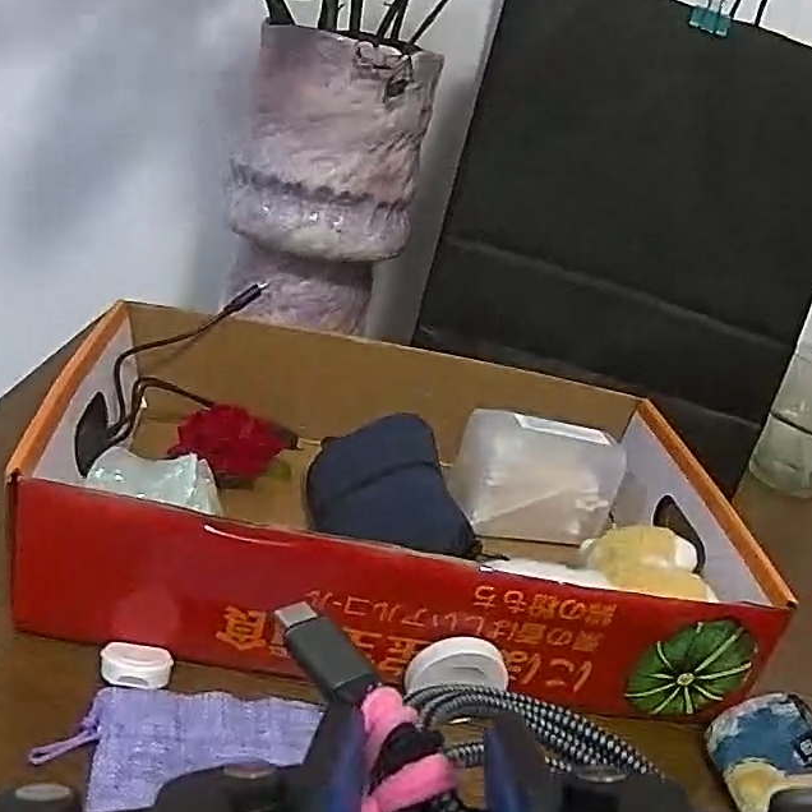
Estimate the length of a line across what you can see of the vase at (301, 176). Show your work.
Actual size ≈ 12.2 cm
Edge pixels: (231, 162), (411, 198)
Size in pixels = √((411 - 231)² + (198 - 162)²) = 184 px
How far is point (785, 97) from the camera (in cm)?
54.9
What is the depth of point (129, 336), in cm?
52.1
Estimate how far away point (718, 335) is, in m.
0.62
